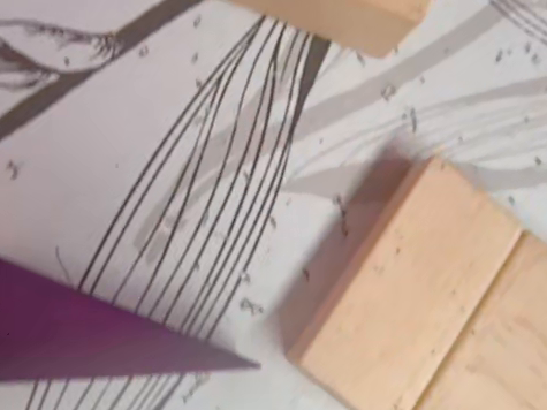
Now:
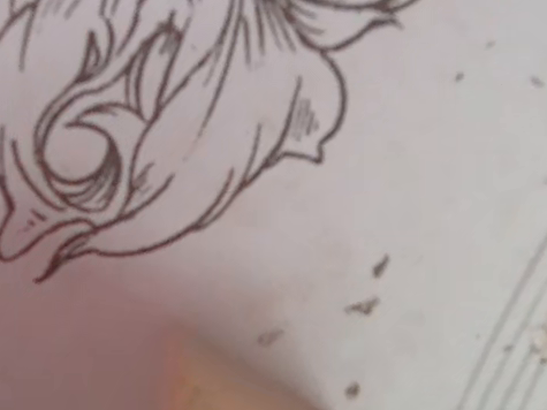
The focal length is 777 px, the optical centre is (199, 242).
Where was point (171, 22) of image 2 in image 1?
out of view
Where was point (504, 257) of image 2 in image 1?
out of view
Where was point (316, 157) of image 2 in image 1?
out of view
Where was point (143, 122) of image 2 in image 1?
out of view
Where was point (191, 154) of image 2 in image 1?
out of view
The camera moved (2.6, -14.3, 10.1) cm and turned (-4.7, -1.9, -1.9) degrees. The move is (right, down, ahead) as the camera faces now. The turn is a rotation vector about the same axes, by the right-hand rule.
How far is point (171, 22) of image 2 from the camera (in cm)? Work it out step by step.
In image 1: out of view, so can't triangulate
Estimated depth ~ 9.7 cm
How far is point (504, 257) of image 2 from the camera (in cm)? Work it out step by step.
In image 1: out of view, so can't triangulate
Estimated depth ~ 10.1 cm
